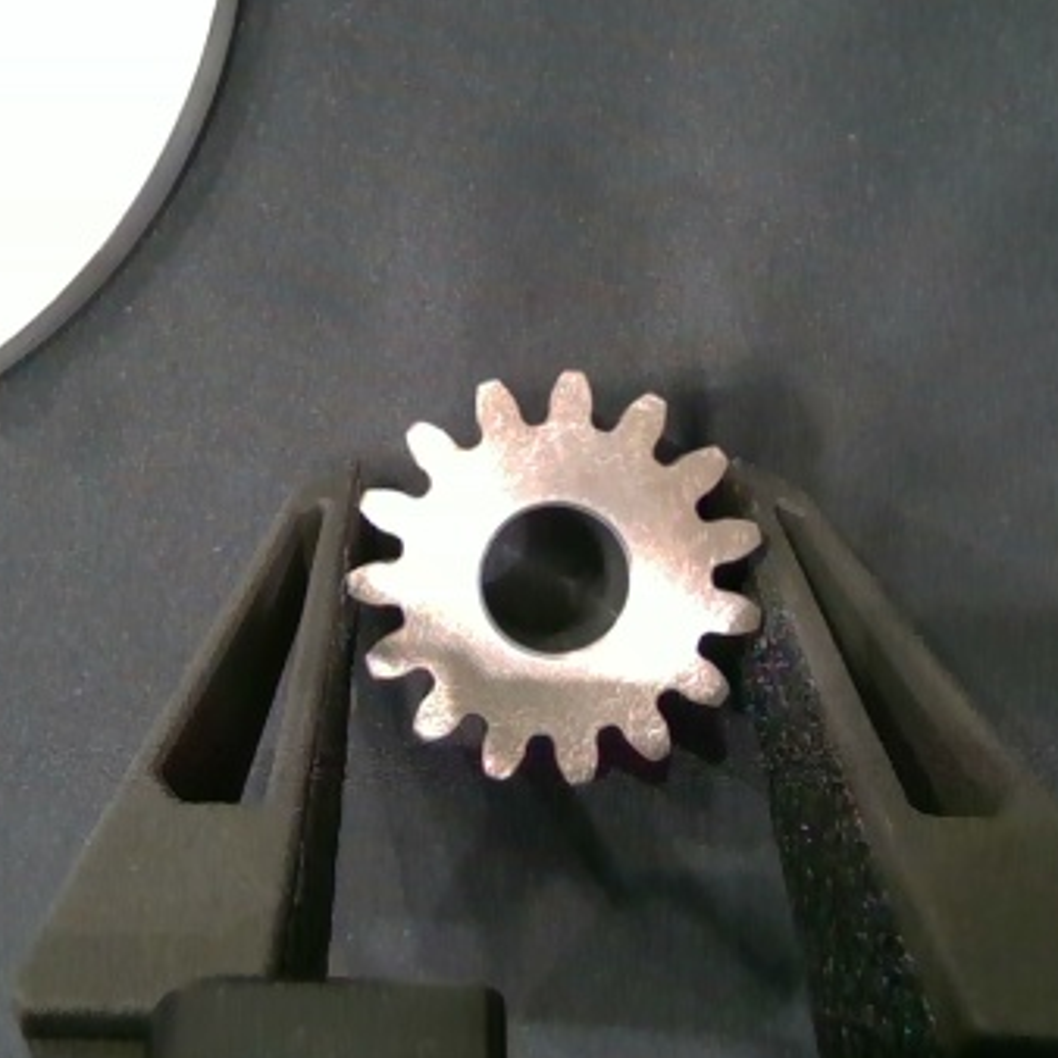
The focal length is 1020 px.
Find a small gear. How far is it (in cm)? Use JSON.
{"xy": [549, 646], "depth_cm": 11.3}
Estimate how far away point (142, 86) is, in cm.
12.0
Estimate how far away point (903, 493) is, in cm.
12.8
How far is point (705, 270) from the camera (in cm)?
12.7
